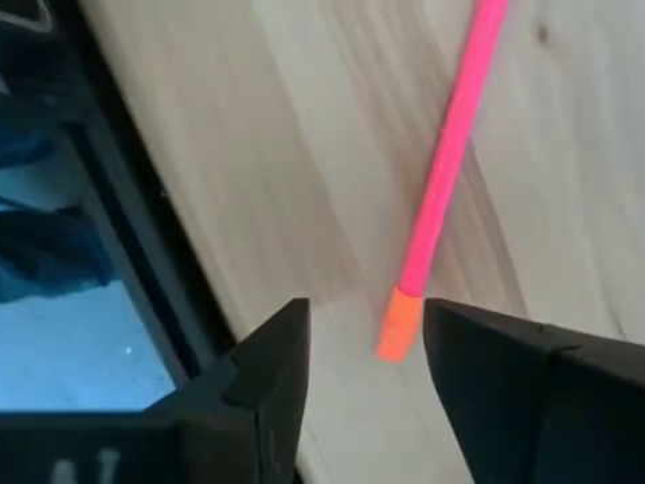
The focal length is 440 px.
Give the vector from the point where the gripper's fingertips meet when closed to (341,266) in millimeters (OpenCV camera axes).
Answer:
(-8, -10, 37)

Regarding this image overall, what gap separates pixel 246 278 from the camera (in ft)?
0.499

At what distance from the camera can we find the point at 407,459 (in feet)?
0.519

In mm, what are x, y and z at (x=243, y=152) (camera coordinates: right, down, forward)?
(-25, -29, 143)

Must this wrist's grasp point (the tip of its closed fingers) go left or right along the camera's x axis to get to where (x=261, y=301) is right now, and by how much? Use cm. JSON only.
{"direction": "left", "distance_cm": 3.5}

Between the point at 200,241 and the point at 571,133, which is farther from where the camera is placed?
the point at 200,241

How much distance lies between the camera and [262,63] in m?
0.136

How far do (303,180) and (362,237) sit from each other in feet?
0.087

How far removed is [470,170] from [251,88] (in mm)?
73

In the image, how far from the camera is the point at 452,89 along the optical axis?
13.0 cm

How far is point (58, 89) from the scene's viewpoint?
5.30 inches

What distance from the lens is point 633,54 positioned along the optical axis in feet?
0.399

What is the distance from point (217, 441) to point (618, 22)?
14.8 cm

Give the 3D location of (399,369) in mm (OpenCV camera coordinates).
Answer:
(27, 44, 151)

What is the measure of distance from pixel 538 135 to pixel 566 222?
0.094 feet

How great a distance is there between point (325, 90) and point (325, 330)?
7.9 cm

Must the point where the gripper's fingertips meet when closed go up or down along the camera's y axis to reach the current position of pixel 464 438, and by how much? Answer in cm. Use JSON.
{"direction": "down", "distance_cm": 2.3}

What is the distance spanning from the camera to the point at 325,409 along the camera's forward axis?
158 millimetres

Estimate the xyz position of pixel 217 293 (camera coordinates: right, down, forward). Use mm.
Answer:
(-37, 18, 155)

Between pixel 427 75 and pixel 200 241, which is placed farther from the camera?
pixel 200 241

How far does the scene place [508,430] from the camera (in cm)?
7.1

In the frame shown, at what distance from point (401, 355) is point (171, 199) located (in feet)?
0.310

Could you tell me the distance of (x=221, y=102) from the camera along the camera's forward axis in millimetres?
141

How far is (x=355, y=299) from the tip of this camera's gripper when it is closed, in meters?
0.039
